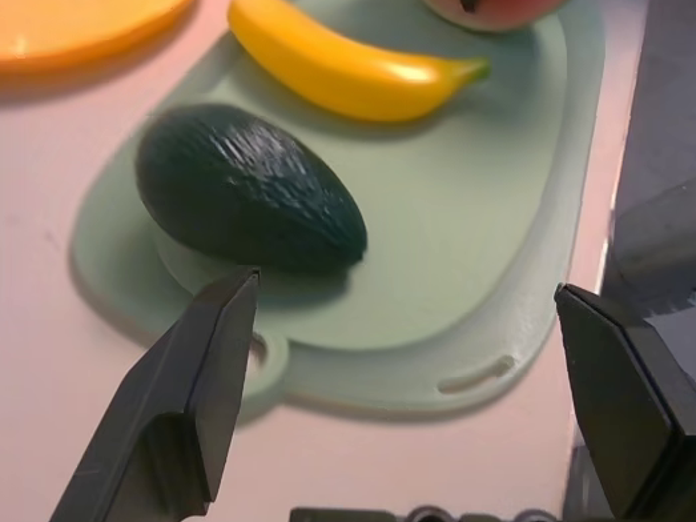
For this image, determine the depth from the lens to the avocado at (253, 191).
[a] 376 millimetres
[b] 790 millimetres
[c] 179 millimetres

c

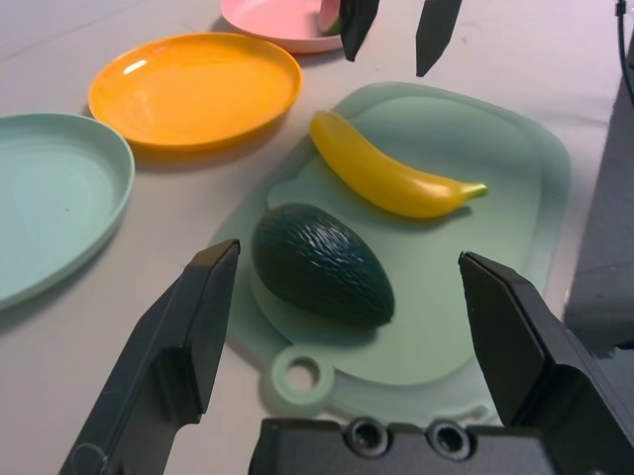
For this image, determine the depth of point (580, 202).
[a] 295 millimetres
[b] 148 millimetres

a

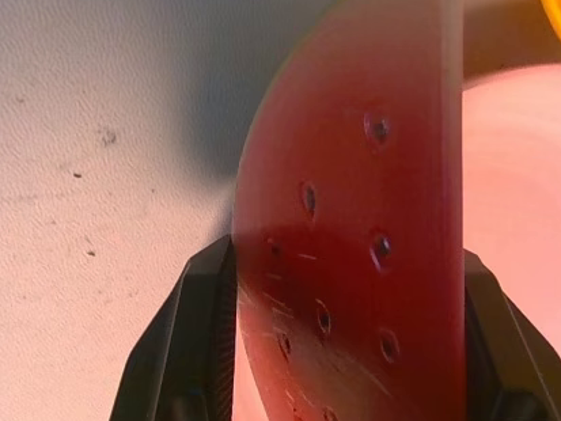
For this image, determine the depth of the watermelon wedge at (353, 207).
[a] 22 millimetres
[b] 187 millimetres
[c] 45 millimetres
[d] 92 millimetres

d

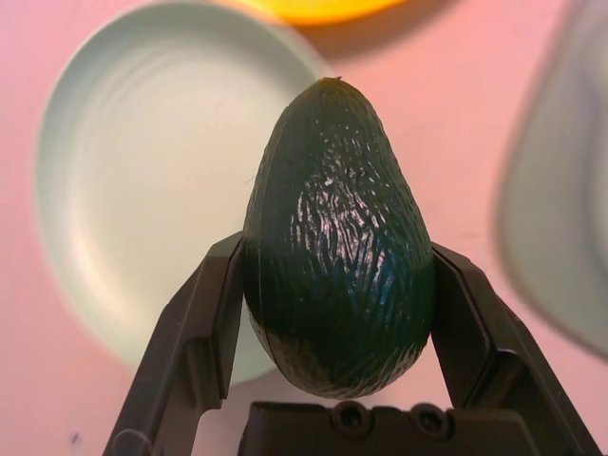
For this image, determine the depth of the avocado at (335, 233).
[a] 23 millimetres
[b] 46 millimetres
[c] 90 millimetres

c

